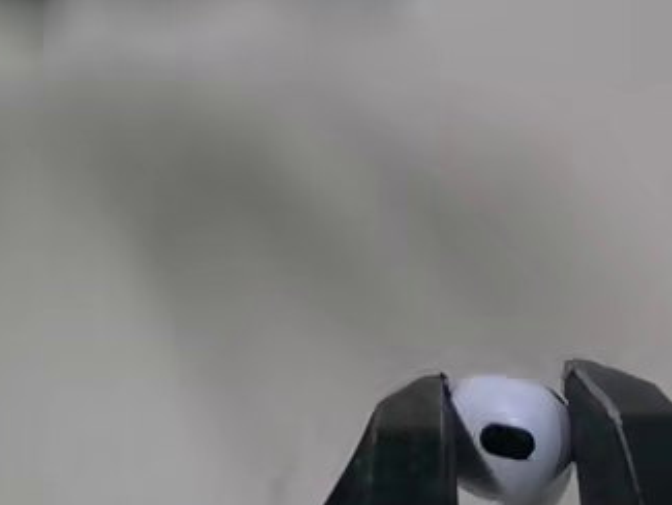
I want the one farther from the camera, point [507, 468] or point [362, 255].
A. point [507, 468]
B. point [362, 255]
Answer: B
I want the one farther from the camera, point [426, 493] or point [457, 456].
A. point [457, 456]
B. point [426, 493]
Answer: A
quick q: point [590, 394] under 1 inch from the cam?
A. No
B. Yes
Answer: A
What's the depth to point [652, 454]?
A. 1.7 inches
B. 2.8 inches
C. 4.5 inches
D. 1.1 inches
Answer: B
